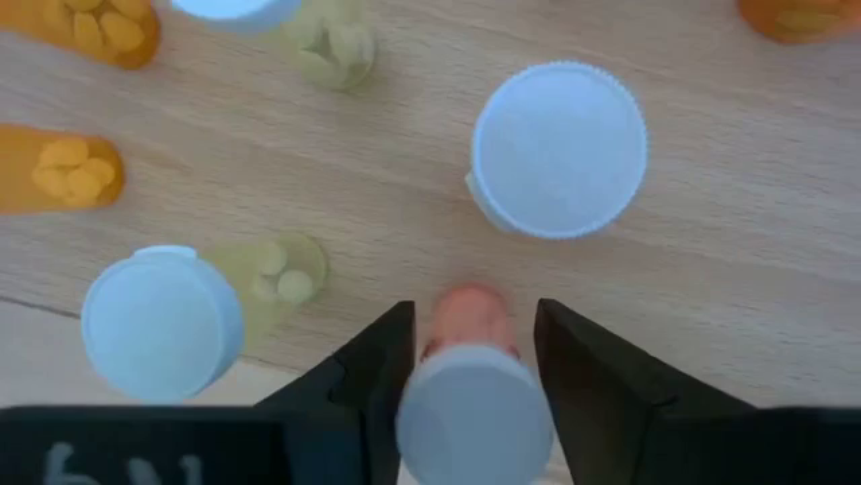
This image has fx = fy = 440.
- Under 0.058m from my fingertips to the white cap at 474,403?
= yep
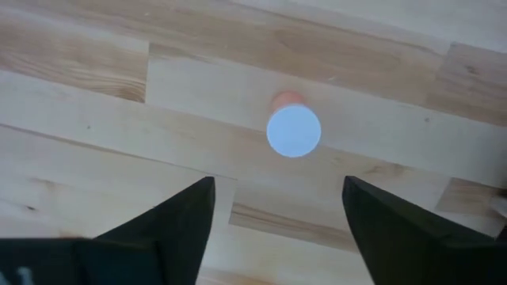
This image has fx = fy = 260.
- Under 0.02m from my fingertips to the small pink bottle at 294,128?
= nope
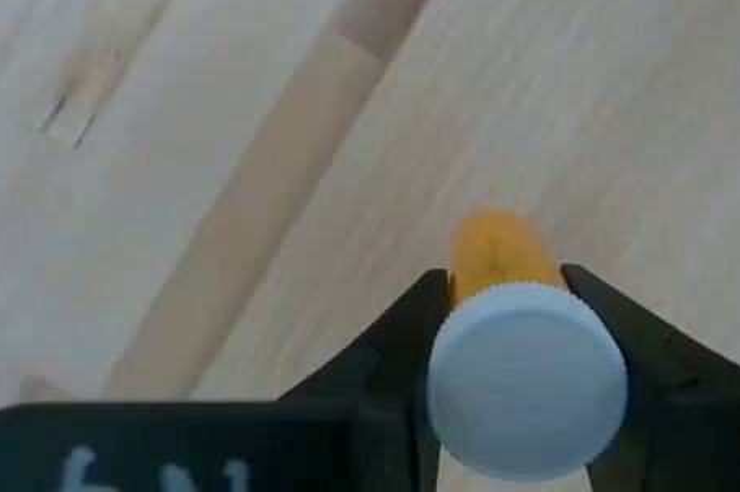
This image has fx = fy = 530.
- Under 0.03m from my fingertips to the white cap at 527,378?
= nope
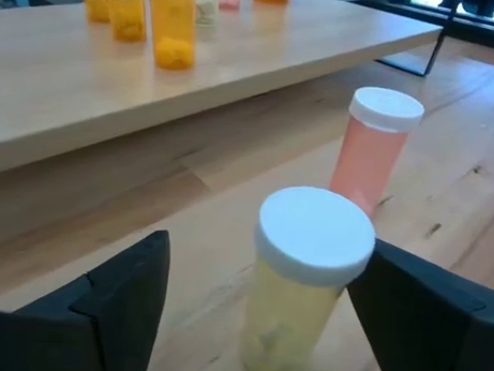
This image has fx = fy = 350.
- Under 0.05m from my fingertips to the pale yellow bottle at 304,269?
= yep
